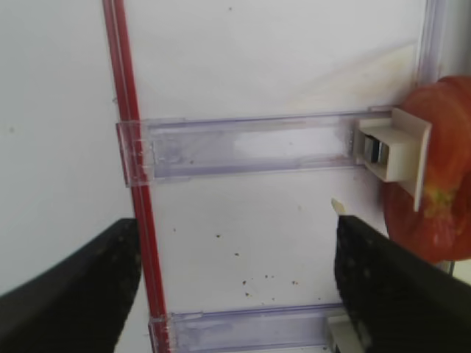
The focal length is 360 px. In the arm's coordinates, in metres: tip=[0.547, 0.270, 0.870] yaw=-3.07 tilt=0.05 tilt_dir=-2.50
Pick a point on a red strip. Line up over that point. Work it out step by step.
Red strip: pixel (115, 16)
Spot straight below the gripper: (229, 150)
Offset right in the picture ≈ -0.058 m
Offset up in the picture ≈ 0.072 m
Picture right, in the arm's axes = (cos(yaw), sin(yaw)) = (cos(-3.07), sin(-3.07)) = (-0.997, -0.072)
Picture up, in the arm's axes = (-sin(yaw), cos(yaw)) = (0.072, -0.997)
Move = offset right · picture right + offset up · picture up = -0.058 · (-0.997, -0.072) + 0.072 · (0.072, -0.997) = (0.063, -0.068) m
New position = tip + move = (0.547, 0.270) + (0.063, -0.068) = (0.610, 0.202) m
Length of the move = √(0.063² + (-0.068)²) = 0.093 m
Lined up before the move (within 0.02 m)? 0.093 ≥ 0.02, so no
